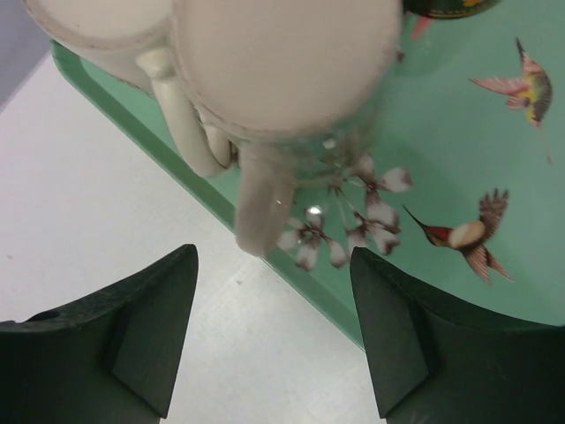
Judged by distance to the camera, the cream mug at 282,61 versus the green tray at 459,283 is closer.
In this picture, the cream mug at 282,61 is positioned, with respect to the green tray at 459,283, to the left.
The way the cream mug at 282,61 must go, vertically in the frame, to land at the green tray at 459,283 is down.
